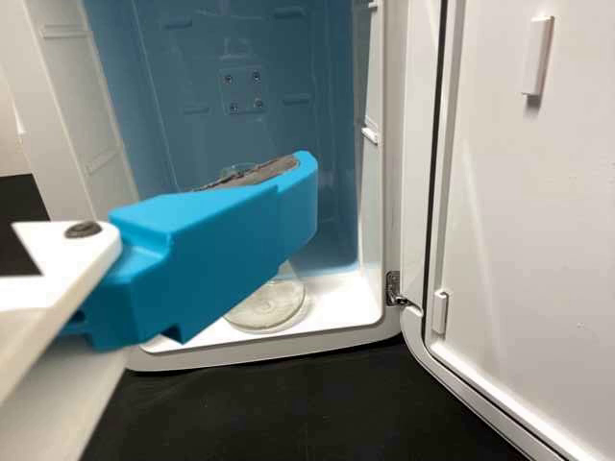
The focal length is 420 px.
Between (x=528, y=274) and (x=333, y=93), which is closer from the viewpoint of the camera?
(x=528, y=274)

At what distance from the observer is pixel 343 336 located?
1.191 feet

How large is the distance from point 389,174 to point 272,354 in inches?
7.27

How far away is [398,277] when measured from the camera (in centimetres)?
33.5

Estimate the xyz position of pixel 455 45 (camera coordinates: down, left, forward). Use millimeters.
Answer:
(-100, -82, 228)

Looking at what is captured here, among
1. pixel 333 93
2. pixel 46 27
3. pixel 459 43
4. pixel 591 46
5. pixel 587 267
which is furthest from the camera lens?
pixel 333 93

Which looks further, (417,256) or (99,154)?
(99,154)

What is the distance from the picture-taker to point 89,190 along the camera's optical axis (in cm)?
32.6

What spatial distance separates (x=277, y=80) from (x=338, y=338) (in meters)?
0.273

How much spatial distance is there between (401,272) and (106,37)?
32.0 cm

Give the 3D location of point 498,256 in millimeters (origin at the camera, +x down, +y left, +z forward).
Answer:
(15, -114, 246)

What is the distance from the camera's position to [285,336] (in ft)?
1.175

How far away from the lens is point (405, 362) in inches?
13.88

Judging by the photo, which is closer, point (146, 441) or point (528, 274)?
point (528, 274)

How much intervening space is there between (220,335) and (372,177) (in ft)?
0.609

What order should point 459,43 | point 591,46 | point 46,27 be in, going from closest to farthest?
point 591,46 → point 459,43 → point 46,27

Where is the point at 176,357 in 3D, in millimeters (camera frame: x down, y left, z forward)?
(107, 107, 355)

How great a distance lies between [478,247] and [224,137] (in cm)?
31.1

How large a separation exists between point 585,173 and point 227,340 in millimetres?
279

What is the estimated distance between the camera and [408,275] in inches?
12.54

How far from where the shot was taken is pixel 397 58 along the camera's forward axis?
26.5 cm

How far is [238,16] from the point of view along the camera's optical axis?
0.415m

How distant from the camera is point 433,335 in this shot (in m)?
0.312
